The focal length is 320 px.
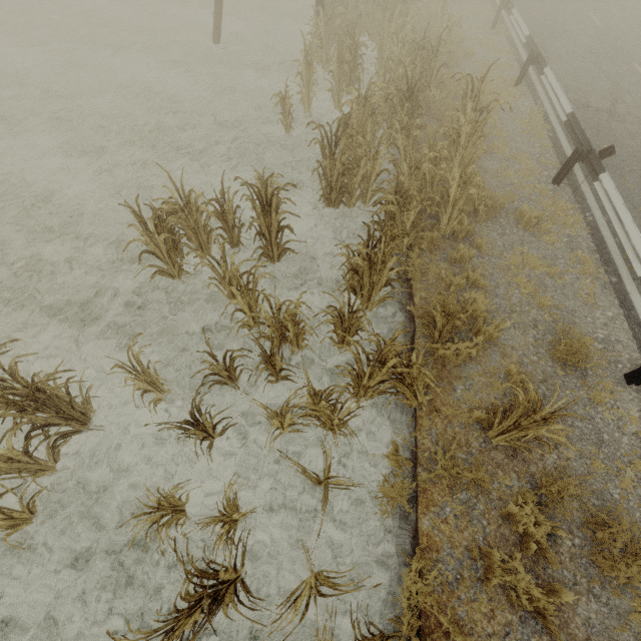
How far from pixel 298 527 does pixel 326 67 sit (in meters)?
12.8

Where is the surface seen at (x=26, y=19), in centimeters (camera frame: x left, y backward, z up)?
(1127, -1229, 1154)

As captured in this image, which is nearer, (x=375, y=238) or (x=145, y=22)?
(x=375, y=238)

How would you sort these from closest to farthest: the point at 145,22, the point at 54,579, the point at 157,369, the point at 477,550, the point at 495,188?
the point at 477,550 → the point at 54,579 → the point at 157,369 → the point at 495,188 → the point at 145,22

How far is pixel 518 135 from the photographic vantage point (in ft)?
28.6

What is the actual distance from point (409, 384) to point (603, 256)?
5.34 metres

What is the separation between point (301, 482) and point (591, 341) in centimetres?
455

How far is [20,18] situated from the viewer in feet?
40.4

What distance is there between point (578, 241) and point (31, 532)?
10326 millimetres

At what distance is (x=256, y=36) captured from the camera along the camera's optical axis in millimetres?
12375

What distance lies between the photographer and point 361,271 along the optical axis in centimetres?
530

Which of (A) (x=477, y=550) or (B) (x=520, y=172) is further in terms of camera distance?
(B) (x=520, y=172)

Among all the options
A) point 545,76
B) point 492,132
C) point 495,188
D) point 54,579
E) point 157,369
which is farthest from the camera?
point 545,76

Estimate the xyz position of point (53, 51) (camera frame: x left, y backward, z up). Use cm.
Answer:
(921, -1105, 928)

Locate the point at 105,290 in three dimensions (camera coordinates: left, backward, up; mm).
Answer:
(4056, -6051, 558)

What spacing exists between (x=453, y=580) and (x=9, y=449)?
522 cm

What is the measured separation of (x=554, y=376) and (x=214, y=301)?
5850 millimetres

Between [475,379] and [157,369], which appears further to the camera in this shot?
[157,369]

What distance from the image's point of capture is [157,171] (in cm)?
791

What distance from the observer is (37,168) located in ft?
25.7

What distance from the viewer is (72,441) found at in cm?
468

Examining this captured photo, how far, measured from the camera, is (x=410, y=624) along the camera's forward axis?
11.1 feet

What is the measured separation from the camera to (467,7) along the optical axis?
45.2ft
